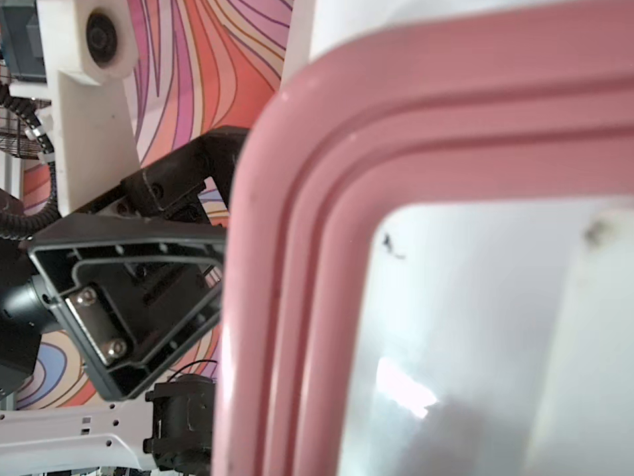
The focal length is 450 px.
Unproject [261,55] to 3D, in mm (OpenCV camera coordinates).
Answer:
(-94, -272, 705)

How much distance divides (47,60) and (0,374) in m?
0.182

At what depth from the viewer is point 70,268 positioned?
14.7cm

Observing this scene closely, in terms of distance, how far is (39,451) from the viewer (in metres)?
0.395

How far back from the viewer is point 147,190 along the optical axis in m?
0.198

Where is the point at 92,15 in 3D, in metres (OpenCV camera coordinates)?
(-0.090, -0.083, 0.166)

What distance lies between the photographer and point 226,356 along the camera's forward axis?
63 mm

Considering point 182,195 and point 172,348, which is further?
point 182,195

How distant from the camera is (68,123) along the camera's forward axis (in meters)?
0.176

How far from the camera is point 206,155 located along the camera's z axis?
0.775 feet

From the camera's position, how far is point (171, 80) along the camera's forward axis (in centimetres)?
66.6

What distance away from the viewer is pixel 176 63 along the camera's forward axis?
0.663 meters

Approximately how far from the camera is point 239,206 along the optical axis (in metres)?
0.059

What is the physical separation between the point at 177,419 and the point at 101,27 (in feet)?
1.216

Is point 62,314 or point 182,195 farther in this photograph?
point 182,195

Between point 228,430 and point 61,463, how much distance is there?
0.451m

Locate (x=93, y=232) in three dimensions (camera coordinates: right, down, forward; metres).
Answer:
(-0.076, -0.002, 0.142)

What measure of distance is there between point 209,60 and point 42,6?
555 mm

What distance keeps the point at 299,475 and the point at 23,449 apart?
1.496 ft

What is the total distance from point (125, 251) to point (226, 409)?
95 millimetres
